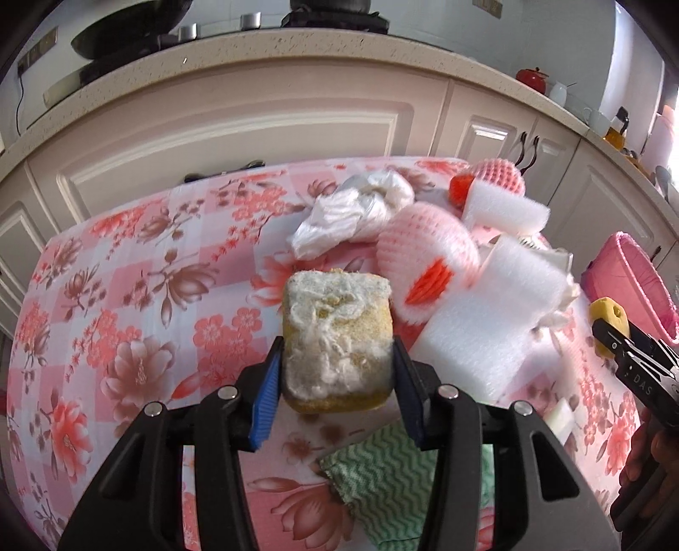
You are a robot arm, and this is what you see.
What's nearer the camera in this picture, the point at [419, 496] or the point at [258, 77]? the point at [419, 496]
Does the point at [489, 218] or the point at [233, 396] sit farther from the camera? the point at [489, 218]
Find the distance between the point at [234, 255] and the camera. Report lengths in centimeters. 23.6 cm
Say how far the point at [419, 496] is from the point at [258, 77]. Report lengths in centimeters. 43.5 cm
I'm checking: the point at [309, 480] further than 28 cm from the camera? no
